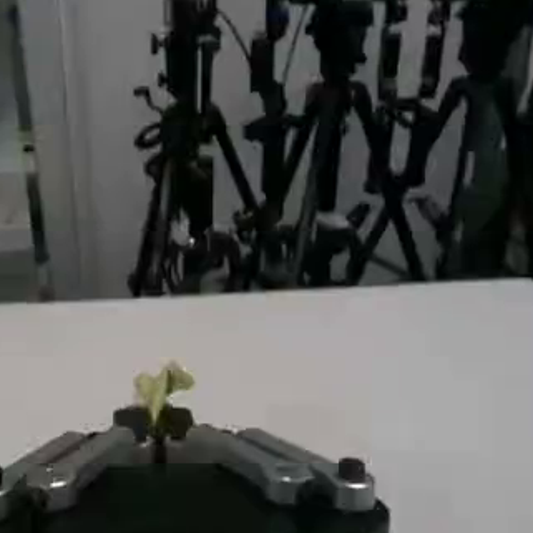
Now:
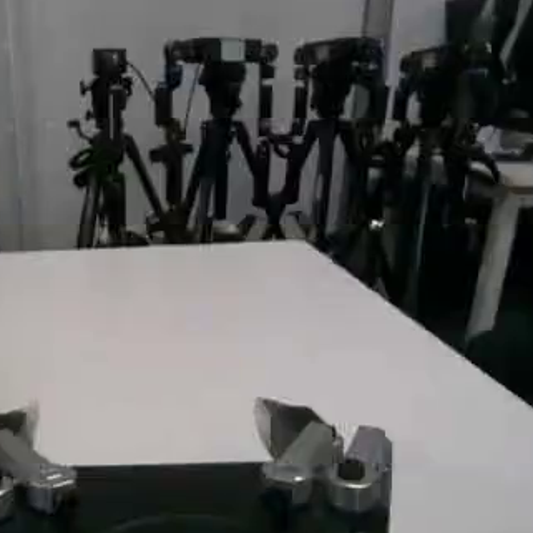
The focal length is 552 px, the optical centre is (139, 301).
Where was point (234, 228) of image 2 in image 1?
[345, 221]
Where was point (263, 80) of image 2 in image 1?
[389, 25]
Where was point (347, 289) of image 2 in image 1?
out of view
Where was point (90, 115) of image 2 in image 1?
[163, 79]
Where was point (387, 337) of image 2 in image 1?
out of view
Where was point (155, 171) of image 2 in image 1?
[246, 152]
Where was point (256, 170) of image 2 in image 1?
[375, 145]
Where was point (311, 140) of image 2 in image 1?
[452, 105]
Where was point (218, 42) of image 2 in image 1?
out of view
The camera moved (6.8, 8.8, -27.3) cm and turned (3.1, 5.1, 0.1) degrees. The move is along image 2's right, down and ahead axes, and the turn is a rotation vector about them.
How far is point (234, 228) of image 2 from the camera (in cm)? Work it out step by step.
Same point in image 1: (345, 221)
Lens distortion: small
Corrected for the turn = (345, 221) rotated by (-3.1, -5.1, -0.1) degrees = (289, 253)
Shift in x = 289 - 234 = 55 px
Pixels from centre = 289 - 139 = 150 px
Depth = (focal length · move right - pixels from centre · move ahead) / shift = (552 · 6.8 - 150 · (-27.3)) / 55 = (3753.6 - (-4095)) / 55 = 7848.6 / 55 = 142.7 cm
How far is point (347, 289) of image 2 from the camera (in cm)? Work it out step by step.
Same point in image 1: out of view, so can't triangulate
Depth by eye ≈ 58.3 cm
